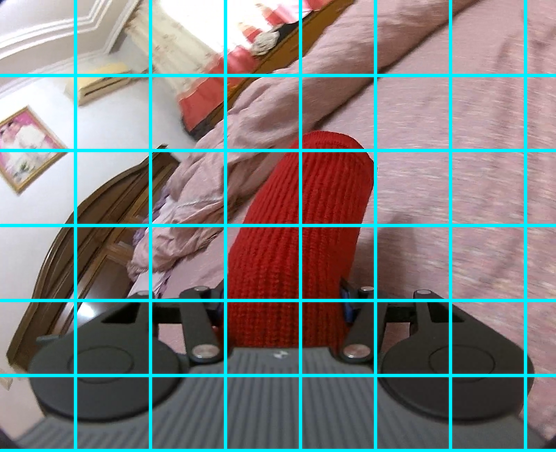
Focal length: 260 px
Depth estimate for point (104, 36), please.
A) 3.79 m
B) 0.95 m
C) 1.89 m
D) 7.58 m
C

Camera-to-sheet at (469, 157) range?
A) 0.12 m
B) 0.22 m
B

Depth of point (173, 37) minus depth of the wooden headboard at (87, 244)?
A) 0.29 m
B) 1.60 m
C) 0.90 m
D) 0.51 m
C

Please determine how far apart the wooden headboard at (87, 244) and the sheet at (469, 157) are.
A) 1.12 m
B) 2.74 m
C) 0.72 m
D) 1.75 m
D

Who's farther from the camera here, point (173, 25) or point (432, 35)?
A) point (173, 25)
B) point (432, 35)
A

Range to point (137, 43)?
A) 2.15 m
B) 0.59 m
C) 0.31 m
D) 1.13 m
A

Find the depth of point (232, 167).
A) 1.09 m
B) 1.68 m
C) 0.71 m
C

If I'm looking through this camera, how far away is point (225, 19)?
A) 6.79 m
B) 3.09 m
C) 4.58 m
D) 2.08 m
D

